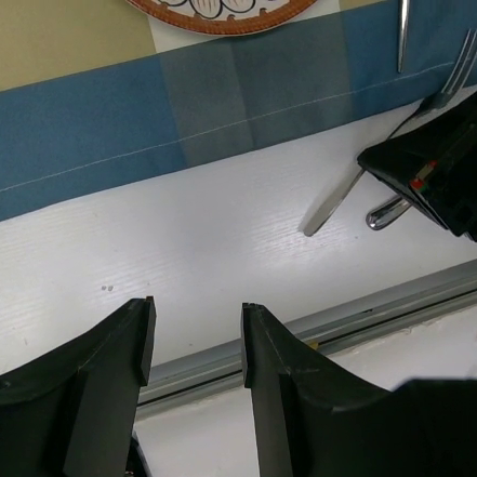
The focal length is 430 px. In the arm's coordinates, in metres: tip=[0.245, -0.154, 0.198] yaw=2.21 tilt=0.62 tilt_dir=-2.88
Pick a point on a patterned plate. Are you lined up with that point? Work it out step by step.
Patterned plate: at (210, 16)
Going straight down, the gripper lands at: (143, 212)
Offset right in the picture ≈ 0.044 m
Offset up in the picture ≈ 0.128 m
Picture right, in the arm's axes = (cos(yaw), sin(yaw)) = (cos(2.21), sin(2.21)) = (-0.597, 0.803)
Picture up, in the arm's axes = (-sin(yaw), cos(yaw)) = (-0.803, -0.597)
Move = offset right * picture right + offset up * picture up = 0.044 * (-0.597, 0.803) + 0.128 * (-0.803, -0.597) = (-0.129, -0.041) m
Target = tip + move = (0.245, -0.154) + (-0.129, -0.041) = (0.116, -0.195) m
Length of the move = sqrt((-0.129)^2 + (-0.041)^2) = 0.135 m
Lined up (within 0.02 m)? 0.135 >= 0.02, so no
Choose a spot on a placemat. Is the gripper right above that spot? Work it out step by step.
Placemat: at (18, 107)
Going straight down, the gripper lands at: (143, 212)
Offset right in the picture ≈ -0.079 m
Offset up in the picture ≈ 0.073 m
Picture right, in the arm's axes = (cos(yaw), sin(yaw)) = (cos(2.21), sin(2.21)) = (-0.597, 0.803)
Picture up, in the arm's axes = (-sin(yaw), cos(yaw)) = (-0.803, -0.597)
Move = offset right * picture right + offset up * picture up = -0.079 * (-0.597, 0.803) + 0.073 * (-0.803, -0.597) = (-0.011, -0.107) m
Target = tip + move = (0.245, -0.154) + (-0.011, -0.107) = (0.234, -0.261) m
Length of the move = sqrt((-0.011)^2 + (-0.107)^2) = 0.108 m
Lined up (within 0.02 m)? 0.108 >= 0.02, so no
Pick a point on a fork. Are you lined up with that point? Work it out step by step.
Fork: at (386, 213)
Going straight down, the gripper lands at: (143, 212)
Offset right in the picture ≈ 0.210 m
Offset up in the picture ≈ -0.009 m
Picture right, in the arm's axes = (cos(yaw), sin(yaw)) = (cos(2.21), sin(2.21)) = (-0.597, 0.803)
Picture up, in the arm's axes = (-sin(yaw), cos(yaw)) = (-0.803, -0.597)
Move = offset right * picture right + offset up * picture up = 0.210 * (-0.597, 0.803) + (-0.009) * (-0.803, -0.597) = (-0.118, 0.174) m
Target = tip + move = (0.245, -0.154) + (-0.118, 0.174) = (0.127, 0.020) m
Length of the move = sqrt((-0.118)^2 + 0.174^2) = 0.210 m
Lined up (within 0.02 m)? 0.210 >= 0.02, so no
